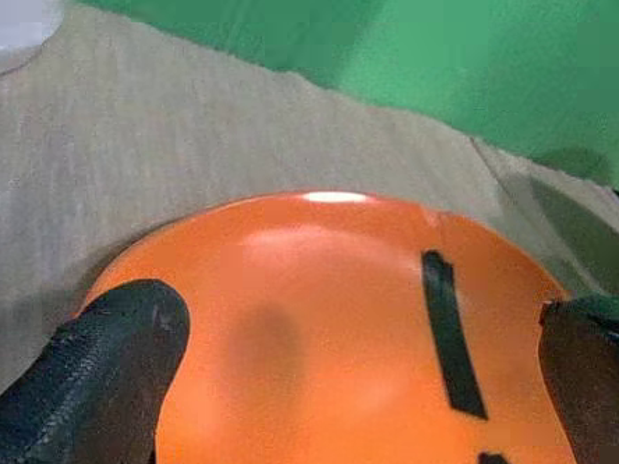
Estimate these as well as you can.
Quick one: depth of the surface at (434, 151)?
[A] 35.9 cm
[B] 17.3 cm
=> [A] 35.9 cm
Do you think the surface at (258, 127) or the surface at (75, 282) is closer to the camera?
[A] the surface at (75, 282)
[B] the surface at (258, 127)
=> [A] the surface at (75, 282)
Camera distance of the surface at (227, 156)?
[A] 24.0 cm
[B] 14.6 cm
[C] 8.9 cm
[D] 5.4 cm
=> [A] 24.0 cm
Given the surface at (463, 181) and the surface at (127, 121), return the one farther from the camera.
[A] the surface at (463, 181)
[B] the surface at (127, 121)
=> [A] the surface at (463, 181)
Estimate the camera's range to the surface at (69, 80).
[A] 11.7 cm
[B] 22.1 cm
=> [B] 22.1 cm
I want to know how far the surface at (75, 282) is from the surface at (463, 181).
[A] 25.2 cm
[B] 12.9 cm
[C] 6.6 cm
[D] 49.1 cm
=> [A] 25.2 cm
